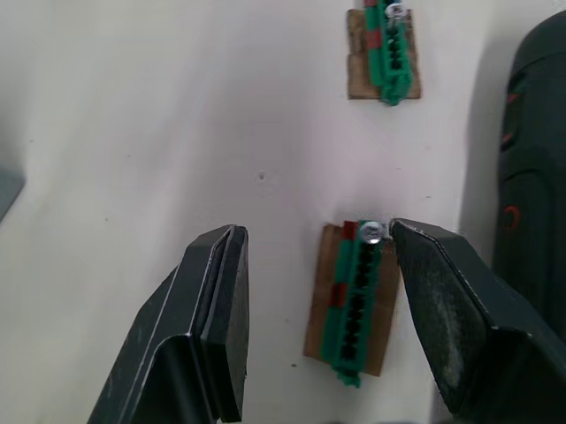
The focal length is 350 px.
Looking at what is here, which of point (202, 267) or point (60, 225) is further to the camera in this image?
point (60, 225)

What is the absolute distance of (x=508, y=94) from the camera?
0.119 metres

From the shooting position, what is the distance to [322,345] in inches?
4.10

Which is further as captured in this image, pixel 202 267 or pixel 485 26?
pixel 485 26

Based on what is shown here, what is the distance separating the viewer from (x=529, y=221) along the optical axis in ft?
0.303

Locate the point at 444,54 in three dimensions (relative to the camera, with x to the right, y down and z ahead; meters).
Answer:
(0.060, -0.058, 0.127)

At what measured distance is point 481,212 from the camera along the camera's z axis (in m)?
0.112

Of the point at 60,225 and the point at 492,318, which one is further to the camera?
the point at 60,225

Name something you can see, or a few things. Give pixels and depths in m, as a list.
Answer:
- small green terminal strip (358, 299): 0.104 m

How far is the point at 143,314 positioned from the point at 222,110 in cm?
8.6

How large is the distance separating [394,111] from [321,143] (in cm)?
2.9

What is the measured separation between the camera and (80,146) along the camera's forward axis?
4.94 inches

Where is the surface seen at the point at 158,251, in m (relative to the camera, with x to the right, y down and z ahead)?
(-0.042, 0.014, 0.115)

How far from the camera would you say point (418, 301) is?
0.090 m

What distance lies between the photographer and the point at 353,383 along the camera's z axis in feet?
0.333

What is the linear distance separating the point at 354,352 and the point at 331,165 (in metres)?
0.061

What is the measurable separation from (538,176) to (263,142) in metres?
0.085

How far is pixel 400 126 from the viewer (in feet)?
0.403
